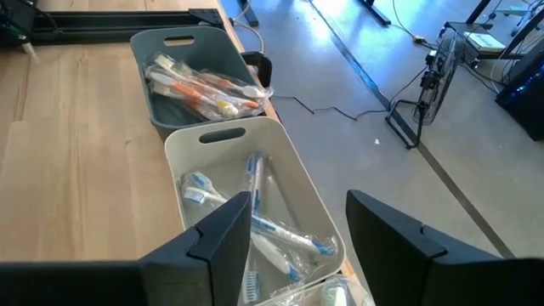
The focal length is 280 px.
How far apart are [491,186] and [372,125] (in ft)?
2.602

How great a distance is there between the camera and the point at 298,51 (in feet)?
6.976

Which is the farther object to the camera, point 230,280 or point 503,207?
point 503,207

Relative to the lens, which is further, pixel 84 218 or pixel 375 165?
pixel 375 165

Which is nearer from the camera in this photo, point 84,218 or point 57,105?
point 84,218

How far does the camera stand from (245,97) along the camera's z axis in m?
0.359

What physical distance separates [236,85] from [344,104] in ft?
5.113

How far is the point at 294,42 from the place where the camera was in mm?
2192

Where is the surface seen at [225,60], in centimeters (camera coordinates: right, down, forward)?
(-8.2, -14.5, 43.3)

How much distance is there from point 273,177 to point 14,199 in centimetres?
29.6

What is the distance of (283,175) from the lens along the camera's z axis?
0.350 meters

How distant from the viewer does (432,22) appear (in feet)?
9.468

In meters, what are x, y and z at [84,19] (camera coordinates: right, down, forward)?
(-0.353, -0.245, 0.496)

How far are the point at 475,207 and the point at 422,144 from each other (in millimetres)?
467

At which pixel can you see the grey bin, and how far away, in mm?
(161, 42), 421 mm

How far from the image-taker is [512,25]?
303.7 centimetres

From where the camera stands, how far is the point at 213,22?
21.88 inches

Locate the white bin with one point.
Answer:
(289, 161)

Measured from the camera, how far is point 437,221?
1420 mm
